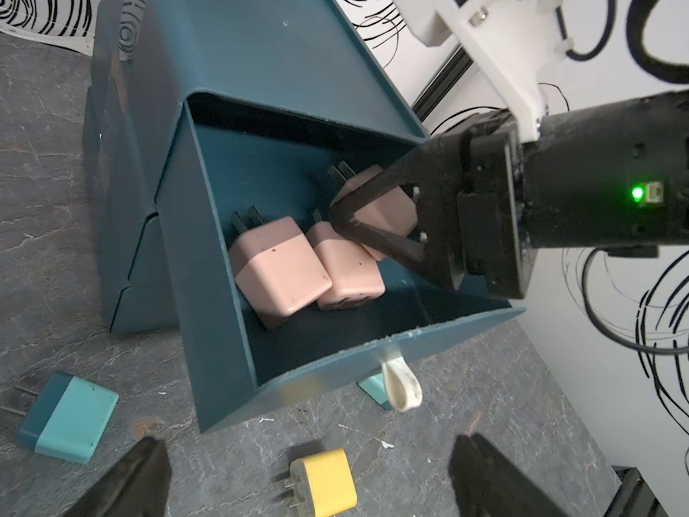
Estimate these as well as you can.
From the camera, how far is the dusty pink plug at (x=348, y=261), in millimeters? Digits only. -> 218
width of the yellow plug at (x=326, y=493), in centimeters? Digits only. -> 4.9
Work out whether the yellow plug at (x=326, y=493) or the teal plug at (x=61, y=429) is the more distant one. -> yellow plug
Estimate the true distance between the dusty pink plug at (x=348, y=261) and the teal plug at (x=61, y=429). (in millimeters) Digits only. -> 201
